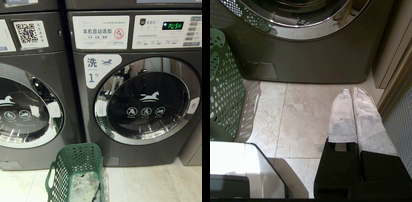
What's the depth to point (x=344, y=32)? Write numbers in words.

six hundred sixty-six millimetres

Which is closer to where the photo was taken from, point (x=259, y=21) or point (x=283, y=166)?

point (x=259, y=21)

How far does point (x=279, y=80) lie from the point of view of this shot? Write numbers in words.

nine hundred fifty-five millimetres

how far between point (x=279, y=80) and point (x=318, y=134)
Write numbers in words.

three hundred forty-eight millimetres

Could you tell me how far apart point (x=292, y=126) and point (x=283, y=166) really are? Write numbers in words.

one hundred eighty millimetres

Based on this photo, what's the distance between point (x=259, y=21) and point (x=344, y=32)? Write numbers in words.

three hundred seven millimetres

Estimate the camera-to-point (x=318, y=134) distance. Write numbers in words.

eight hundred twenty-eight millimetres

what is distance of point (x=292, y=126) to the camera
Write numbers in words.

eight hundred fifty-four millimetres

